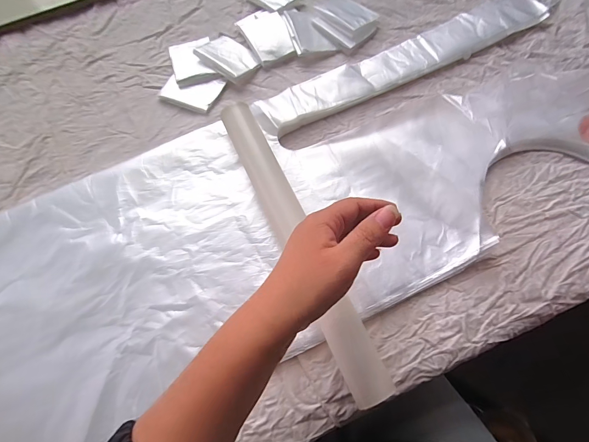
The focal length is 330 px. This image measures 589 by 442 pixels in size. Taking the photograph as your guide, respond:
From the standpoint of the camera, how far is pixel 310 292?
8.19 inches

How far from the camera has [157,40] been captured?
0.526 metres

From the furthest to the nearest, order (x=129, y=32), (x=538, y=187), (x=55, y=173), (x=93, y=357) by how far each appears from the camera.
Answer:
(x=129, y=32), (x=55, y=173), (x=538, y=187), (x=93, y=357)

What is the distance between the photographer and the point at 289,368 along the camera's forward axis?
0.344 m

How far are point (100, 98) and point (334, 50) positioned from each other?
1.147ft

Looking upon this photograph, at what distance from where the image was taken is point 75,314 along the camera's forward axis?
1.217 ft

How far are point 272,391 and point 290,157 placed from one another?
0.266 metres

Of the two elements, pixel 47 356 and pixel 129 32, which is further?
pixel 129 32

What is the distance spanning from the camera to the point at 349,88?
441 millimetres

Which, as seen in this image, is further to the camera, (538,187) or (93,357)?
(538,187)

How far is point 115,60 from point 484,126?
1.766ft

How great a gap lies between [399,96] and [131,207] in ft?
1.253

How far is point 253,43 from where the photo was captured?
0.488 meters

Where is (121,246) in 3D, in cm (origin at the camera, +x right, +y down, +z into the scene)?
(-20.0, 3.0, 39.3)

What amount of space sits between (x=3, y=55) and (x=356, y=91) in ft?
1.813

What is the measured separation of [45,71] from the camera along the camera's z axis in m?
0.519

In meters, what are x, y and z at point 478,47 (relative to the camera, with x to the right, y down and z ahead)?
(0.265, -0.249, 0.460)

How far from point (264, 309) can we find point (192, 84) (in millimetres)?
391

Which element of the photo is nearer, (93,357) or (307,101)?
(93,357)

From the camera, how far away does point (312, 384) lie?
33.8cm

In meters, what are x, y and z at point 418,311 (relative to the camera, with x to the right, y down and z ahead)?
(0.134, 0.098, 0.353)

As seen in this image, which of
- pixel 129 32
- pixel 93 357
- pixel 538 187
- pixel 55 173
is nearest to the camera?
pixel 93 357

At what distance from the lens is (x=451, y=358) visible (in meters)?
0.338
